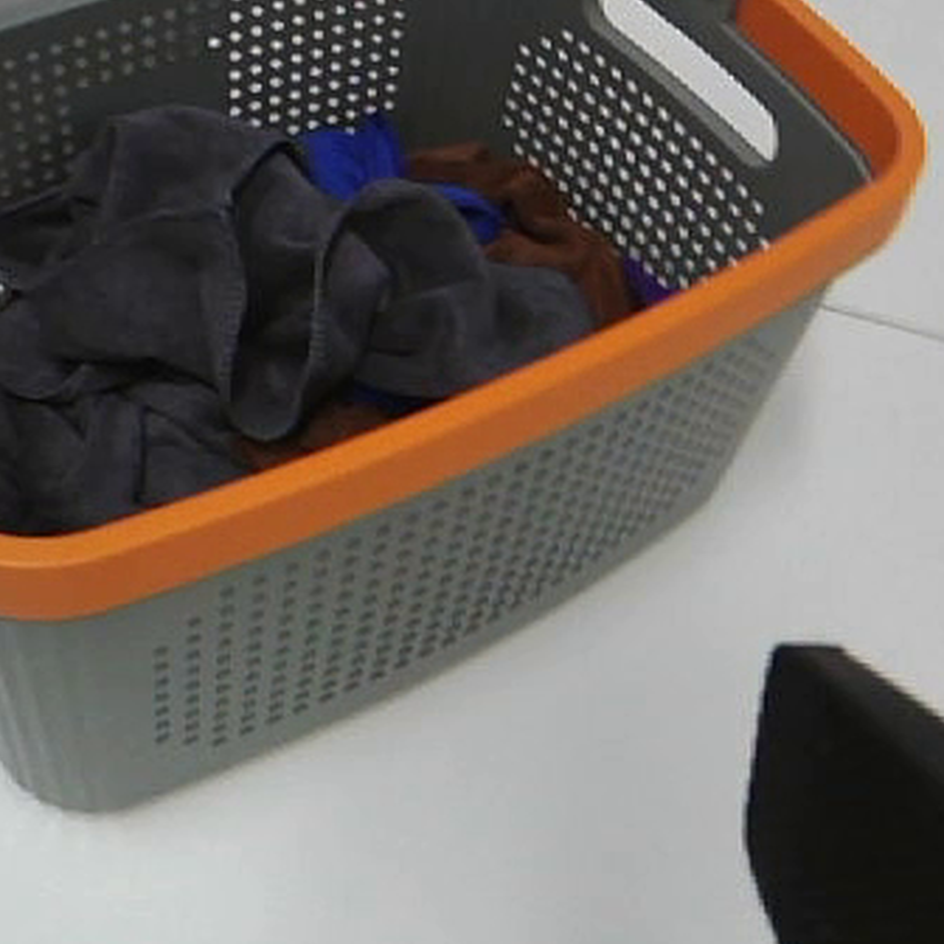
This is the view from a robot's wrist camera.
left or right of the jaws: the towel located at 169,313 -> left
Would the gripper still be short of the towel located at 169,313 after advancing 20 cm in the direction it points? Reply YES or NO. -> YES
